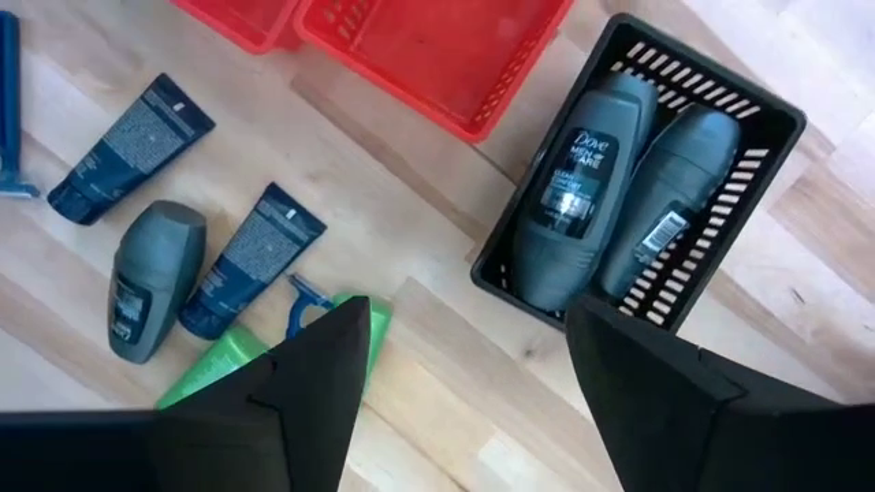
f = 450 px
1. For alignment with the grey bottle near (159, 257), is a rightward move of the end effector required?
No
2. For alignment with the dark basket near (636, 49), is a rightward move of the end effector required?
Yes
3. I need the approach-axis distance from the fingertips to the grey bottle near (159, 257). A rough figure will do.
0.14 m
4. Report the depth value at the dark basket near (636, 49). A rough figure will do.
0.23 m
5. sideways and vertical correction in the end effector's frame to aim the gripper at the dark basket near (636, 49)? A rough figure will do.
Right 0.09 m, then up 0.07 m
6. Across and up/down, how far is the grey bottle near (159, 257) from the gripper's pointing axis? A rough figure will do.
Left 0.17 m, then down 0.04 m
